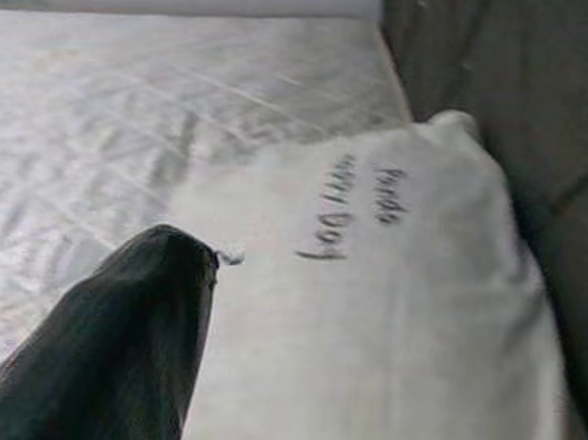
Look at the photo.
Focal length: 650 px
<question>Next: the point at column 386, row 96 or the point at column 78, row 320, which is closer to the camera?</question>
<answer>The point at column 78, row 320.</answer>
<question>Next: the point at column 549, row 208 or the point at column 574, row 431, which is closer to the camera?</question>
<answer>The point at column 574, row 431.</answer>
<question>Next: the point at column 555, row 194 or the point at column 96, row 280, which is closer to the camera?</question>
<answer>The point at column 96, row 280.</answer>
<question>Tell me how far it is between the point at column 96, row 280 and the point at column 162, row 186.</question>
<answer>About 31.0 inches.</answer>
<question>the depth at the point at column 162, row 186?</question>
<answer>About 33.6 inches.</answer>
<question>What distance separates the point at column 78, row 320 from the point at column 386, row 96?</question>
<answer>About 40.5 inches.</answer>
